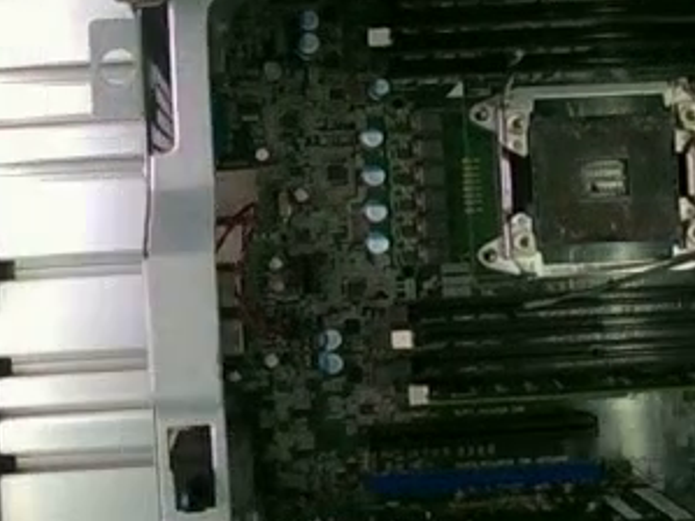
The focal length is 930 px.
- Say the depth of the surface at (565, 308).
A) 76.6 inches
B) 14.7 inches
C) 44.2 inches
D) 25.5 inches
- B) 14.7 inches
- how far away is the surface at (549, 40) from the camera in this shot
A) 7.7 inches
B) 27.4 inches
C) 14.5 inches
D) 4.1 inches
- C) 14.5 inches
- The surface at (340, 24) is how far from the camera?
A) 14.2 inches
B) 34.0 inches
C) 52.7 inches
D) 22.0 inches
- A) 14.2 inches
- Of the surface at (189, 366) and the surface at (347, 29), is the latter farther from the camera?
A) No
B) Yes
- B) Yes
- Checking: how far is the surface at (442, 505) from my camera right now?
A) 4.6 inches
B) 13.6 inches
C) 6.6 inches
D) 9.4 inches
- B) 13.6 inches
